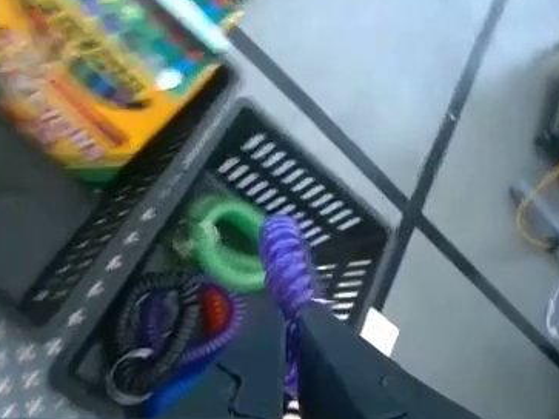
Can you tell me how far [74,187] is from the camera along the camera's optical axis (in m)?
0.23

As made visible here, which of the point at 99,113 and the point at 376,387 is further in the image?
the point at 99,113

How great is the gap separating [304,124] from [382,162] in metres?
0.35

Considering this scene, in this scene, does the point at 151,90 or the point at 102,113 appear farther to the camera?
the point at 102,113

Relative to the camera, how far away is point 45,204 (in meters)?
0.23

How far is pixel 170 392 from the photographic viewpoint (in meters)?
0.22

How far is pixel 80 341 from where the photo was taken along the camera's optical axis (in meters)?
0.20

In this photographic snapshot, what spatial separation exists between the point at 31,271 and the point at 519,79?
2735 mm

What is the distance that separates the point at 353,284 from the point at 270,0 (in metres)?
1.65

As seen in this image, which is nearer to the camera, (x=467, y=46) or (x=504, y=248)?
(x=504, y=248)

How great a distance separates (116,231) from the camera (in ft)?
0.62

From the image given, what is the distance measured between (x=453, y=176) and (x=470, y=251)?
0.31m

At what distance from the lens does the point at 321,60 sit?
1.80m

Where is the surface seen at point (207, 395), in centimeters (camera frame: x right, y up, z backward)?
(-1.0, -2.5, -6.4)

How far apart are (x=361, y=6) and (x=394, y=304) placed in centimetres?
115.8

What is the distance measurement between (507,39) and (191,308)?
2.76 meters

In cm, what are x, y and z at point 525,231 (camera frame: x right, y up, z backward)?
(105.5, -9.9, -219.8)

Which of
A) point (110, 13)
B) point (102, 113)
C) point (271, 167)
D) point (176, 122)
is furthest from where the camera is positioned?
point (271, 167)

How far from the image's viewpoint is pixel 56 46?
0.17 metres

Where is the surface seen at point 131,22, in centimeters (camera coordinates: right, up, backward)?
(-4.9, 6.2, -16.4)

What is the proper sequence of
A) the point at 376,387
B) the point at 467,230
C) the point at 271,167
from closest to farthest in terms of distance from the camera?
the point at 376,387 < the point at 271,167 < the point at 467,230

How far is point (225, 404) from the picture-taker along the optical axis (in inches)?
2.40

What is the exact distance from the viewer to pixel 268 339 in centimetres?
8.4
